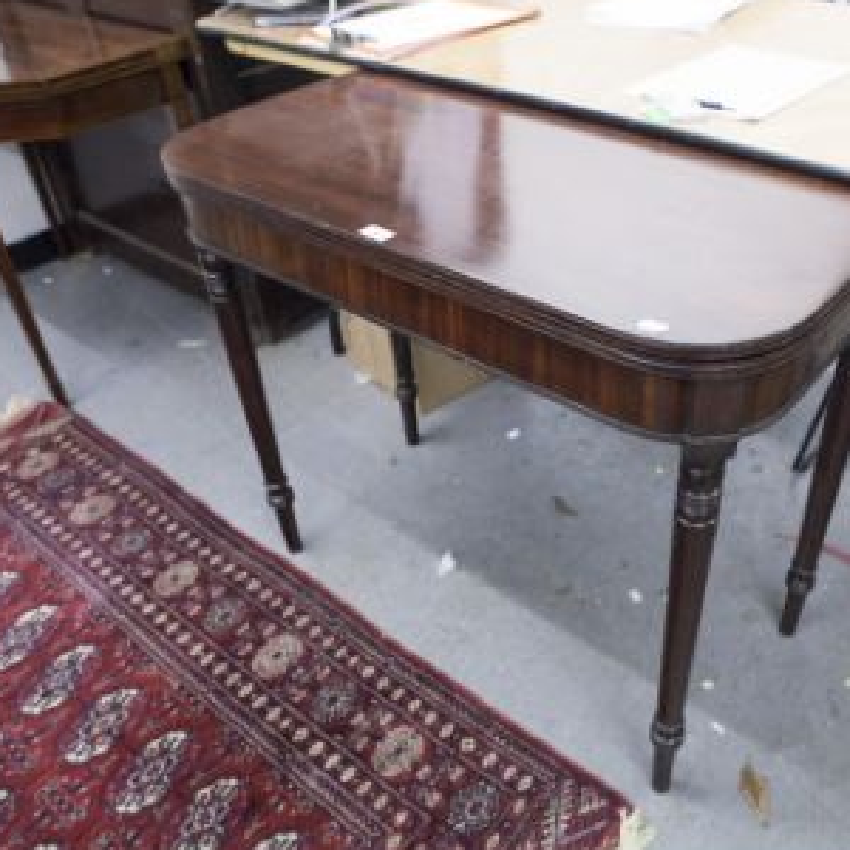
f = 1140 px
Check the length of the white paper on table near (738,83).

0.32 m end to end.

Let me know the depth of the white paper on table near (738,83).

About 1.70 m from the camera.

